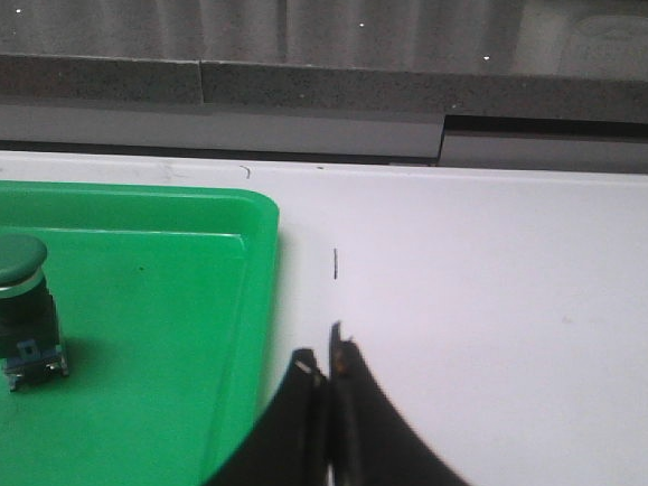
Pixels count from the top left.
how much deeper in the frame is the spot at (402, 251) than the spot at (631, 329)
(in cm)
Answer: 6.2 centimetres.
Between the green tray at pixel (187, 206) and the spot at (622, 384), which is nearer the lens?
Answer: The spot at (622, 384).
How distant is the green tray at pixel (187, 206) from the spot at (476, 314) (cm)?
Answer: 22.1 centimetres.
How far into the scene is the spot at (476, 314), counting from the camera (cm)?
Answer: 36.2 centimetres.
I'd like to know the distance between the spot at (0, 117) and the spot at (402, 251). (in cm)
Answer: 39.8 centimetres.
